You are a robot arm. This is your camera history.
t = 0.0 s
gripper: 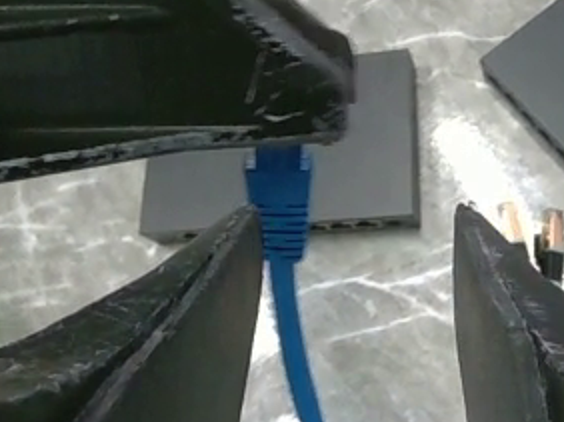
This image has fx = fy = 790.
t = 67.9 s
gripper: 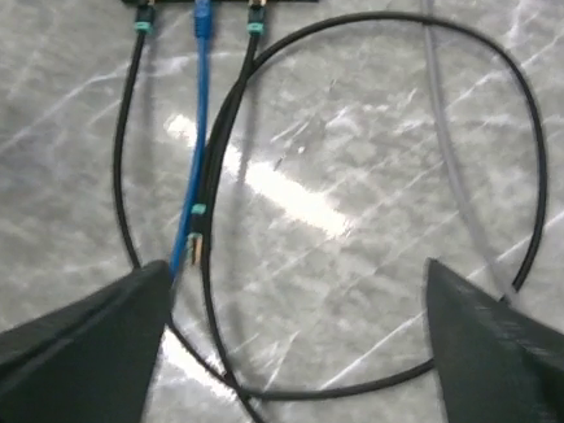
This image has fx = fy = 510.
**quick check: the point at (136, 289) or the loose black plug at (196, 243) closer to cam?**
The point at (136, 289).

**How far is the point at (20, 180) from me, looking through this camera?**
Approximately 39.3 cm.

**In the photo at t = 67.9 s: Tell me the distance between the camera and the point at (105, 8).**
Approximately 41.6 cm.

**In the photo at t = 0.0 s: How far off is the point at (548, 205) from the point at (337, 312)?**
Approximately 12.9 cm.

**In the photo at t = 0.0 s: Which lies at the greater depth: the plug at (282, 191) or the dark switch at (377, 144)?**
The dark switch.

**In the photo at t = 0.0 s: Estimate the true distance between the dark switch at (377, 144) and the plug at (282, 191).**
Approximately 28.1 cm.

